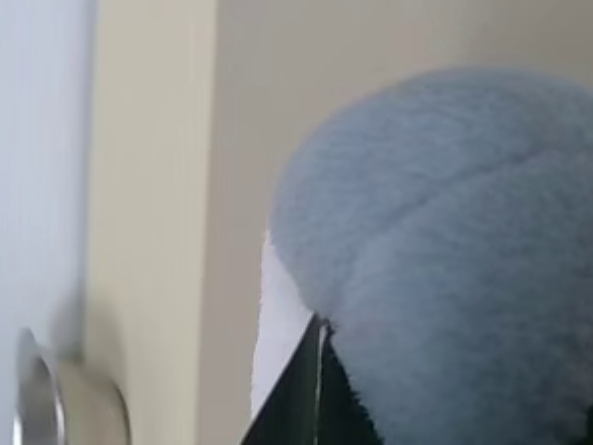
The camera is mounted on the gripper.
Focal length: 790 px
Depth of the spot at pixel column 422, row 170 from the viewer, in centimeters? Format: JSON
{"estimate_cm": 7.1}
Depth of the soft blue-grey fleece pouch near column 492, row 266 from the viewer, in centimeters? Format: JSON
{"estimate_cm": 6.5}
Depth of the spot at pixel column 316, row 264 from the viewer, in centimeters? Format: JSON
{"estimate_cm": 7.6}
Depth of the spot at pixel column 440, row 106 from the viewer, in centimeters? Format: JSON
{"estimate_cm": 7.4}
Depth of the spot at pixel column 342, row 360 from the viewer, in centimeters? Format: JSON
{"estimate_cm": 7.0}
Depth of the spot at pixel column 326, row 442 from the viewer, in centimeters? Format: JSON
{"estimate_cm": 6.4}
